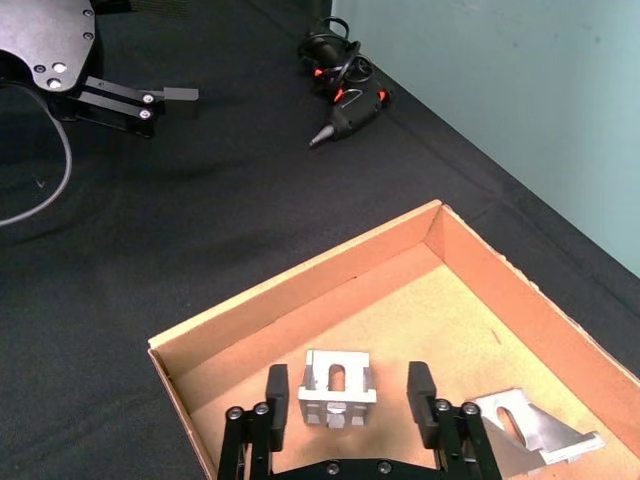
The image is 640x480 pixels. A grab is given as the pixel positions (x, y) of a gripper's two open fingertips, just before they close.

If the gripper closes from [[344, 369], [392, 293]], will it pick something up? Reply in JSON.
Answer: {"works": false, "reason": "finger_hits_object"}

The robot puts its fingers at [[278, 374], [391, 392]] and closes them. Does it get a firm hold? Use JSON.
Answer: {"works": true}

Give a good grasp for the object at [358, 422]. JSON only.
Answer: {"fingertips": [[274, 382], [390, 388]]}

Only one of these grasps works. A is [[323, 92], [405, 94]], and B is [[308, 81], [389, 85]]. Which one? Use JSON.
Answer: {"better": "B", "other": "slips"}

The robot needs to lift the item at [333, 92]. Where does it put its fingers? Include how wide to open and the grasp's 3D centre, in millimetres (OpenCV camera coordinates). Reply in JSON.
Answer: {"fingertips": [[305, 79], [391, 84]], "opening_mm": 90, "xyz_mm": [30, -160, 395]}

